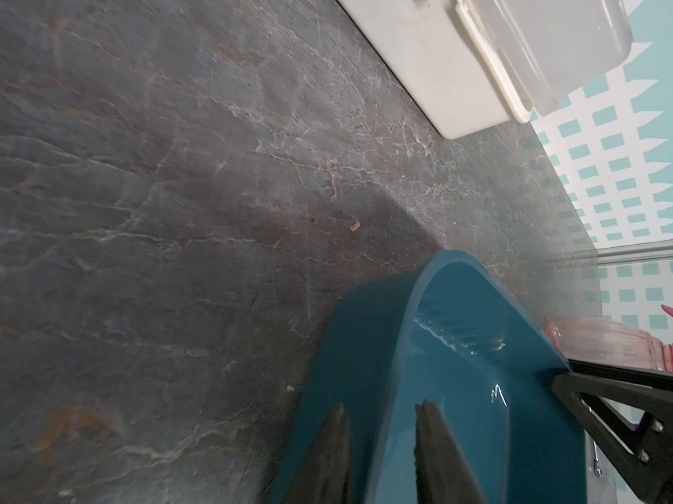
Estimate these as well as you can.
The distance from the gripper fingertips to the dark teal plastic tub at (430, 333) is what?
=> 13.3 cm.
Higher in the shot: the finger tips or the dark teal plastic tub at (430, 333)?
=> The dark teal plastic tub at (430, 333).
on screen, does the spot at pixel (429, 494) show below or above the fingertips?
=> Below.
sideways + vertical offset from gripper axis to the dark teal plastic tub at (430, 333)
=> 3.6 cm to the right, then 6.5 cm down.
